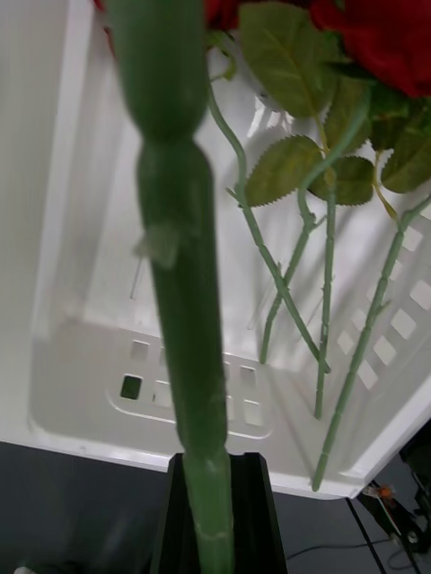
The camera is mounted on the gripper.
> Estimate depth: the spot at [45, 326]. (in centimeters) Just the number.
27.6
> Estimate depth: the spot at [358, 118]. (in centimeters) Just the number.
18.7
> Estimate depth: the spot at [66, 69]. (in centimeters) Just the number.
19.4
